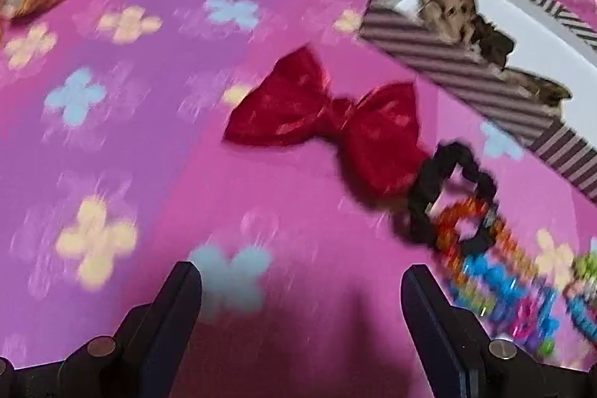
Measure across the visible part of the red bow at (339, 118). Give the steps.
Actual size ≈ 9.0 cm
Edge pixels: (257, 87), (427, 153)
Size in pixels = √((427 - 257)² + (153 - 87)²) = 182 px
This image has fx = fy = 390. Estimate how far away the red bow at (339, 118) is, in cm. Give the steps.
Distance = focal length · actual size / size in pixels = 390 · 9.0 / 182 = 19.3 cm
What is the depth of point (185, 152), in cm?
19.0
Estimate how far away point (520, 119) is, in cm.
22.9
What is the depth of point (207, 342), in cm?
14.6
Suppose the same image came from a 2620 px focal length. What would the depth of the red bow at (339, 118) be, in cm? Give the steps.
Distance = focal length · actual size / size in pixels = 2620 · 9.0 / 182 = 129.6 cm
